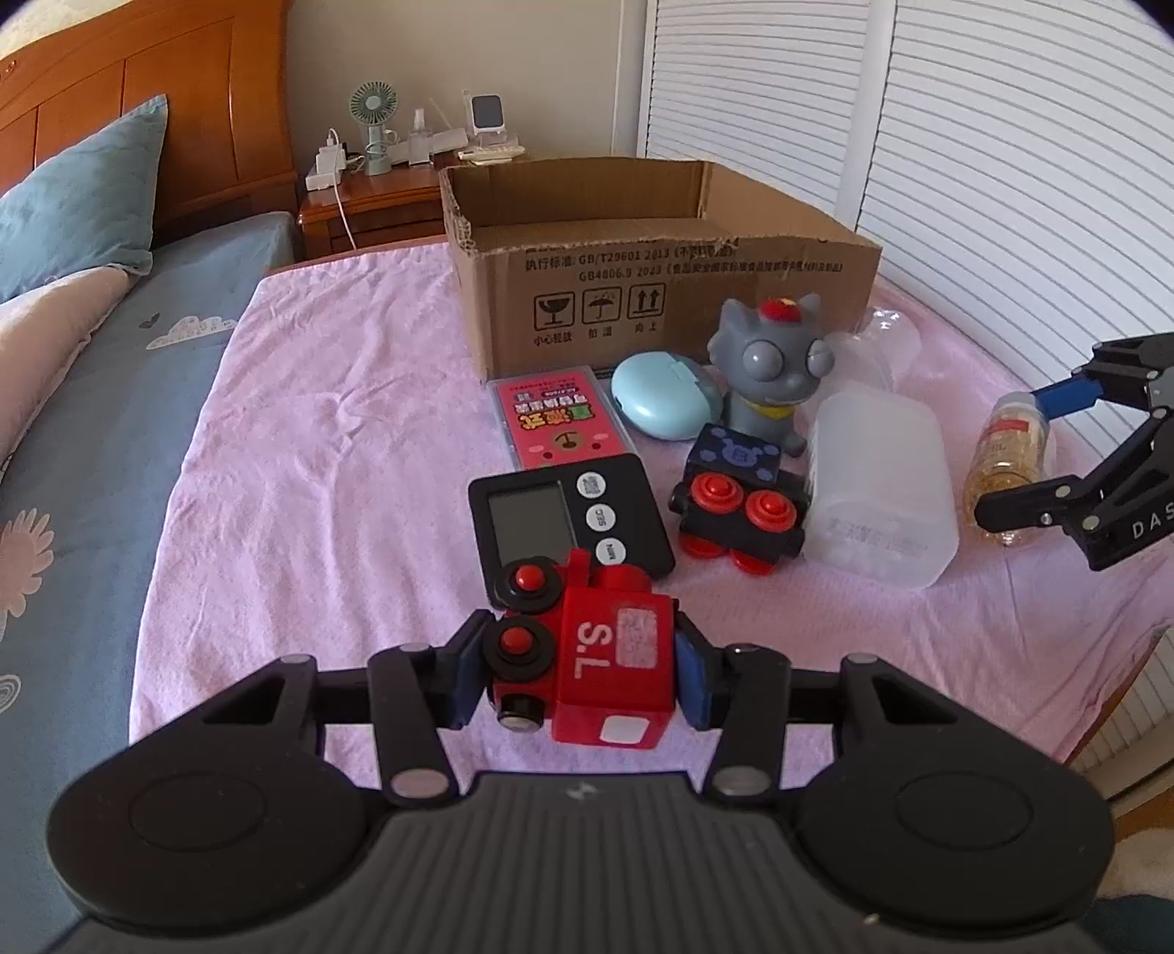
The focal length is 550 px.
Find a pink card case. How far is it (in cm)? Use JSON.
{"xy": [562, 423], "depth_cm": 24.6}
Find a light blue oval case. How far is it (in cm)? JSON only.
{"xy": [665, 397], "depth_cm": 24.9}
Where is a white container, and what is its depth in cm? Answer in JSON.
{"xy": [881, 485], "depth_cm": 18.1}
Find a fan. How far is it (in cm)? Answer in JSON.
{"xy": [375, 125], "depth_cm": 86.7}
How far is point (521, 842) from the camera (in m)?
0.050
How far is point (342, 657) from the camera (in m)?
0.171
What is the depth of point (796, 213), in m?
0.349
